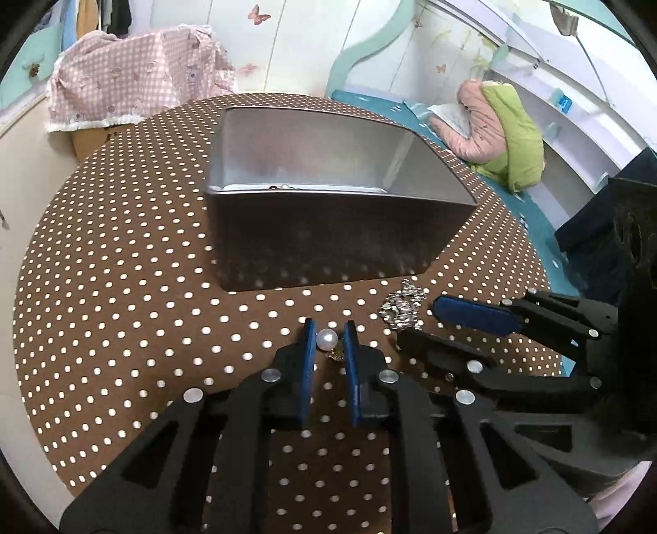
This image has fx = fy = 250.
The distance between the camera and the dotted counter at <123, 288> comes out to 4.5 in.
The real-world distance between the surface at <409, 235> and the surface at <189, 227> is approximately 5.5 in.
The distance between the lens and the surface at <298, 133> is 6.3 in.
A string stretched from the surface at <146, 228> to the dotted counter at <123, 288> would measure 1.9 in.
Straight-line distance, the surface at <298, 133> to the surface at <278, 51>: 56.1 in.
